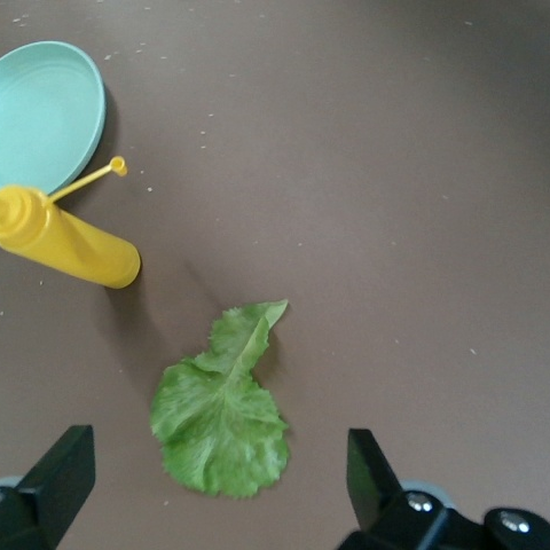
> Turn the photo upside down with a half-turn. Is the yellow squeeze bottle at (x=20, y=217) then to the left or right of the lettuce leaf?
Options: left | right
right
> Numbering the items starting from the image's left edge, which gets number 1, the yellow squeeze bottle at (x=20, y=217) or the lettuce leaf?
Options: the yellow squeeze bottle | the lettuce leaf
the yellow squeeze bottle
